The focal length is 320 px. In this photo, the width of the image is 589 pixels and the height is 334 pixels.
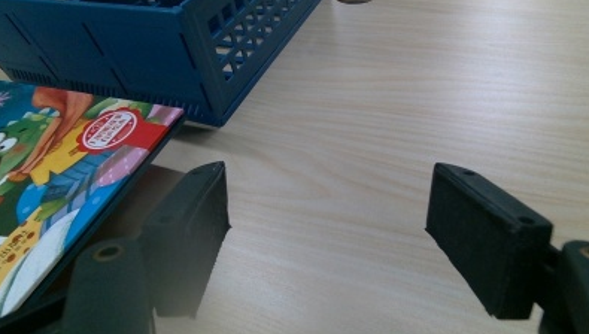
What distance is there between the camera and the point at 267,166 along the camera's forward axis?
21.6 cm

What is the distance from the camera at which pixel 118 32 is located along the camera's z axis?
209mm

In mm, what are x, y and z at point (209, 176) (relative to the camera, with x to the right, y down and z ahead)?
(-24, 3, 91)

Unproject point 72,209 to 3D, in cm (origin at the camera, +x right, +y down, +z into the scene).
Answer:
(-10.2, 1.9, 14.8)

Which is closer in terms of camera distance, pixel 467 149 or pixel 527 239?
pixel 527 239

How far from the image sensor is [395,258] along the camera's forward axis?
16.6 centimetres

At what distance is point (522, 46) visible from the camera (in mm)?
267

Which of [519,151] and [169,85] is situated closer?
[519,151]

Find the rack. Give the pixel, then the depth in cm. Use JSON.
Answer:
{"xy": [155, 36], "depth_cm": 19.9}

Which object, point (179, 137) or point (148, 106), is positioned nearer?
point (148, 106)

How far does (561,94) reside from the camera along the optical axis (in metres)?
0.226

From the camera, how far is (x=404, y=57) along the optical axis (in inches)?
10.92

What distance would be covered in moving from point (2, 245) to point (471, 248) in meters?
0.182

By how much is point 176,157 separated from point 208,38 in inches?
3.33

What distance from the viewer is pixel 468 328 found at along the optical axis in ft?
0.466

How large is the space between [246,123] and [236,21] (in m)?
0.073

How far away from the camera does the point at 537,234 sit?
2.57 inches

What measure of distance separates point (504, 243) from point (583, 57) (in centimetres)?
27.5
